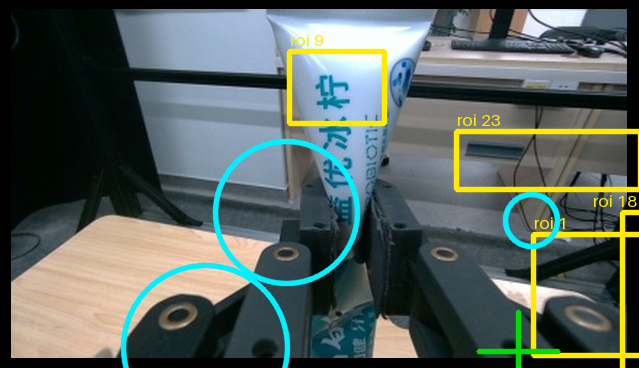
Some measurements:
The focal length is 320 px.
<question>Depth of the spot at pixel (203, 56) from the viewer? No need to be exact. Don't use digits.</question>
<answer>One hundred twenty-eight centimetres</answer>
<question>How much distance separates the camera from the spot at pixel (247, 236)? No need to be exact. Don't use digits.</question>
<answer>One hundred forty-two centimetres</answer>
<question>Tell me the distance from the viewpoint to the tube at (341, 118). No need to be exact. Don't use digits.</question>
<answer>Eight centimetres</answer>
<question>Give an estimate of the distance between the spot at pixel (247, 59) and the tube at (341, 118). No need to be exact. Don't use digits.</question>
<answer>One hundred twenty-nine centimetres</answer>
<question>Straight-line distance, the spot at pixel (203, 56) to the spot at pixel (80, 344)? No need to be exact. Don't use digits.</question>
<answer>One hundred sixteen centimetres</answer>
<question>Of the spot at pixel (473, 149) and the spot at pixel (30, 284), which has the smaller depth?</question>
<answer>The spot at pixel (30, 284)</answer>
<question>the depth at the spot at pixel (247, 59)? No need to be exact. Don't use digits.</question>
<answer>One hundred twenty-five centimetres</answer>
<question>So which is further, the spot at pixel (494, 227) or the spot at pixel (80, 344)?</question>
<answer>The spot at pixel (494, 227)</answer>
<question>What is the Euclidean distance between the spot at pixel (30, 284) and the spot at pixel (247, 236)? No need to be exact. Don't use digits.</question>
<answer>Ninety-eight centimetres</answer>
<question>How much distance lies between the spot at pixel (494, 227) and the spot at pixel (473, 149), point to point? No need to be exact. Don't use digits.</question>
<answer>Forty-one centimetres</answer>
